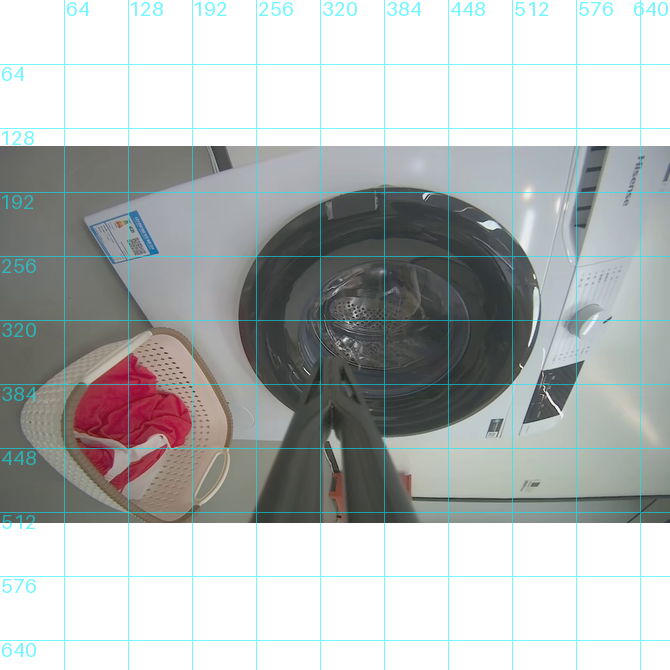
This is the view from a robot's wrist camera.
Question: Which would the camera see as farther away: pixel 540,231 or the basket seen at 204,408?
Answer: The basket seen at 204,408.

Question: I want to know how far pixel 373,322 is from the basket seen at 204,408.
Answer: 422mm.

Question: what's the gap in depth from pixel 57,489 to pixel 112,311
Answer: 132mm.

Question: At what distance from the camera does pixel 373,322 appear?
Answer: 518mm.

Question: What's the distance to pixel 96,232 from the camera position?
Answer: 477mm.

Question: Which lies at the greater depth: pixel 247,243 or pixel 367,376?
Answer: Pixel 367,376.

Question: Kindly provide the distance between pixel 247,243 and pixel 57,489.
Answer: 505mm.

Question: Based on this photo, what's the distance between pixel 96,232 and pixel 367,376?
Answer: 613mm.

